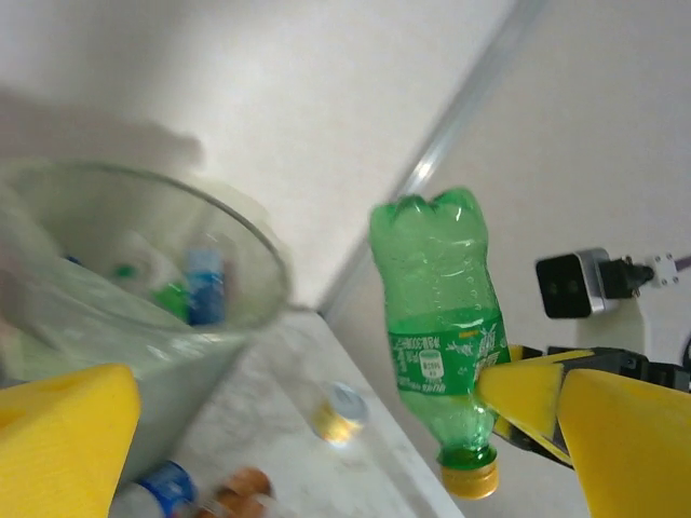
(1) Estimate the distance between the camera and the point at (525, 108). In cm, please.
Solution: 75.3 centimetres.
(2) How much greater is the camera distance to the point at (493, 231) than to the point at (411, 235)? In cm, please.
Solution: 56.9 centimetres.
(3) does the point at (636, 32) sit closer to the lens than the point at (329, 354) does
Solution: Yes.
(4) From the camera's point of view, is the point at (537, 78) or the point at (82, 220) farther away?
Solution: The point at (537, 78).
(5) Measure how far the point at (525, 108) and the point at (636, 32) are from each other. In cm, please.
Solution: 18.3 centimetres.
(6) How much distance lies between the point at (82, 220) and the point at (329, 354), point to point? In cm, please.
Solution: 55.1 centimetres.
